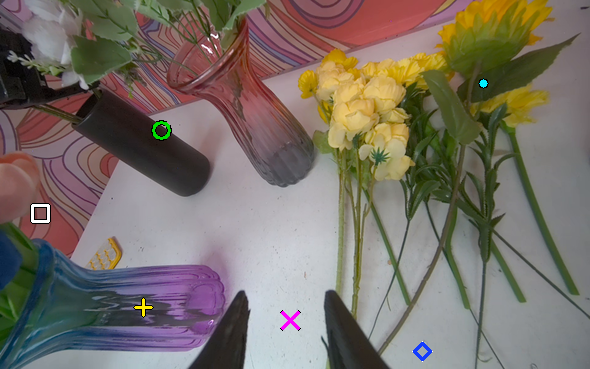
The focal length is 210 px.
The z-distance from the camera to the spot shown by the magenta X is 11 inches.
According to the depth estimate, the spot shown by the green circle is 15 inches from the camera.
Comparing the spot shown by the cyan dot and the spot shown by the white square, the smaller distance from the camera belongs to the spot shown by the cyan dot.
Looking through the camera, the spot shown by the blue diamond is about 8 inches away.
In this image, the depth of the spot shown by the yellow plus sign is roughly 9 inches.
